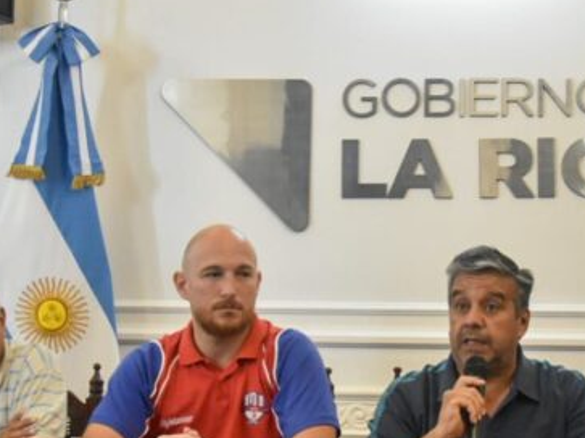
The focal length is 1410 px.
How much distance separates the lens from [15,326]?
4496 millimetres

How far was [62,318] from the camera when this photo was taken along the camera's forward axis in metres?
4.51

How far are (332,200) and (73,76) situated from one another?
36.8 inches

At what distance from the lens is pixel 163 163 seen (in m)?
4.72

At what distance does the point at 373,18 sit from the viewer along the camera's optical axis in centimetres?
468

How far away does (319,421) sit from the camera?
9.36 feet

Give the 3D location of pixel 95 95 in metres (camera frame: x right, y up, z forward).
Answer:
(-0.66, 0.41, 4.76)

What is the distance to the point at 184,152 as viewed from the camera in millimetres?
4715

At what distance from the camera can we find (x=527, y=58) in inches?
181

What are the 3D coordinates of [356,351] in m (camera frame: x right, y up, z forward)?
(0.21, -0.43, 4.58)

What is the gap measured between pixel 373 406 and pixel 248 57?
123 cm

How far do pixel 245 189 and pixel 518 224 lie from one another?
900mm

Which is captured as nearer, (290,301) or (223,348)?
(223,348)

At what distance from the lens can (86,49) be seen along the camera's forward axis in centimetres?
465

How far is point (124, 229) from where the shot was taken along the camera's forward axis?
4709 millimetres

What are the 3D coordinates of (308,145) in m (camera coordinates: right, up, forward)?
(0.05, 0.24, 4.64)

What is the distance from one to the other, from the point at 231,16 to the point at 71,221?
869 millimetres

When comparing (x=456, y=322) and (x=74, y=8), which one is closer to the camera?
(x=456, y=322)

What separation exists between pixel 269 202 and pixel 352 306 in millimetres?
442

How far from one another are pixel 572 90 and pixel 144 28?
144cm

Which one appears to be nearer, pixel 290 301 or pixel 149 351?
pixel 149 351
